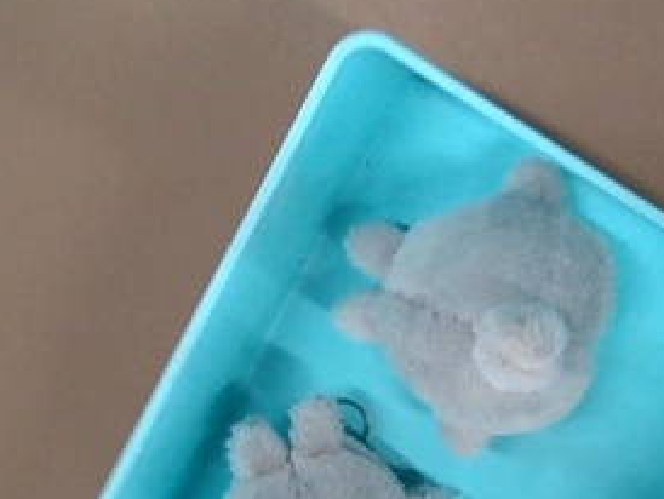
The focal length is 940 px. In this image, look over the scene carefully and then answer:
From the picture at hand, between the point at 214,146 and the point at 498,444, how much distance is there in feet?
0.58

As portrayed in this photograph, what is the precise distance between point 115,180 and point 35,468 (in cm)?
15.0

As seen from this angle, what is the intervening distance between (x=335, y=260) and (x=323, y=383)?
0.188 feet

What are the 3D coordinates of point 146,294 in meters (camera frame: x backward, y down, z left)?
(-0.437, 0.022, 0.082)

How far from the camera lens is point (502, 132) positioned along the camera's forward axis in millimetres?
386

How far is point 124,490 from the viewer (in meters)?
0.35

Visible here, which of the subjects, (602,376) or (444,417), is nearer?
(444,417)

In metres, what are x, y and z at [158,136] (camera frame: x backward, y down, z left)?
(-0.422, -0.046, 0.072)

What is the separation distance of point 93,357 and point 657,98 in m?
0.28

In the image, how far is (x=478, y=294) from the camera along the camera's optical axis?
12.73 inches

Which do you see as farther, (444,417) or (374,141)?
(374,141)

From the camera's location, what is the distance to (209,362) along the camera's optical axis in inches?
14.33

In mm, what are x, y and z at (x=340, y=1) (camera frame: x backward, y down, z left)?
(-393, -97, -5)

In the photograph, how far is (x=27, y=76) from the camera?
430 mm

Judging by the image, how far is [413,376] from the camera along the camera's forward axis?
0.36m

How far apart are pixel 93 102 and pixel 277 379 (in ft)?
0.46

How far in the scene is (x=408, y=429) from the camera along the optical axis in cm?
41.9

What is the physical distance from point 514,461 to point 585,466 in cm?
3.2

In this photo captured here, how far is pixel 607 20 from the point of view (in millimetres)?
369

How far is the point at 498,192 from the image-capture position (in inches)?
14.16
